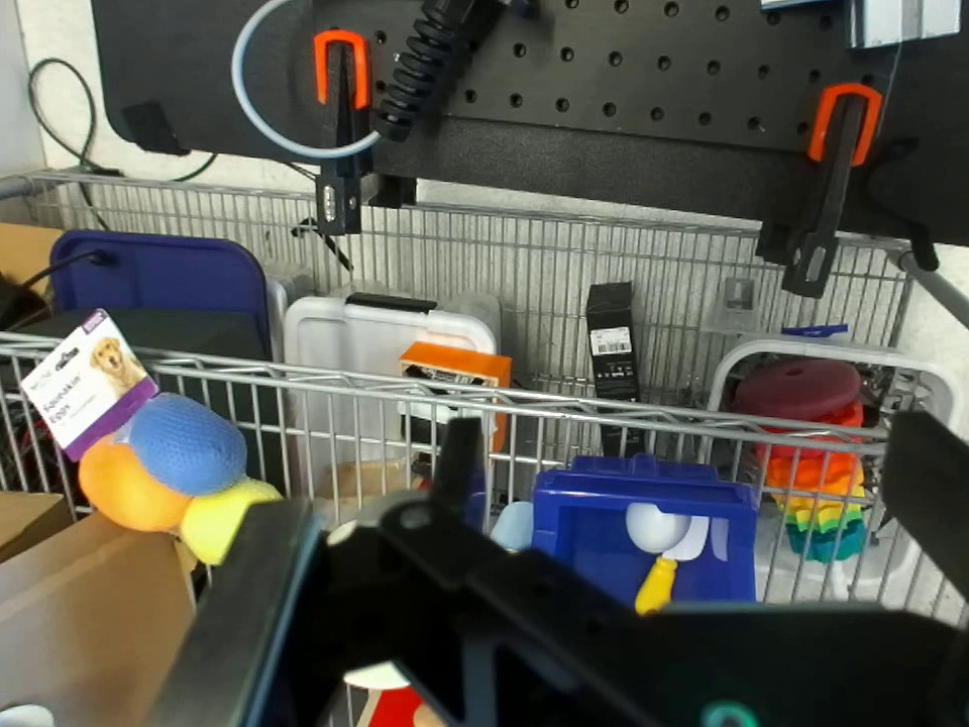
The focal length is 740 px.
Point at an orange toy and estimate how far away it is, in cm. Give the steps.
Location: (131, 498)
Edges: (85, 454), (171, 527)
Apparent size = sqrt((171 - 85)^2 + (527 - 454)^2) = 113 px
Actual size: about 8.1 cm
Distance from the camera = focal length * actual size / apparent size = 740 * 8.1 / 113 = 53.0 cm
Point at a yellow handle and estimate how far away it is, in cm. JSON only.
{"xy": [656, 589], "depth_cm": 53.7}
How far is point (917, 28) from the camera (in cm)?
35.5
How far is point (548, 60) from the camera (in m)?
0.40
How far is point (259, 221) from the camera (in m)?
1.21
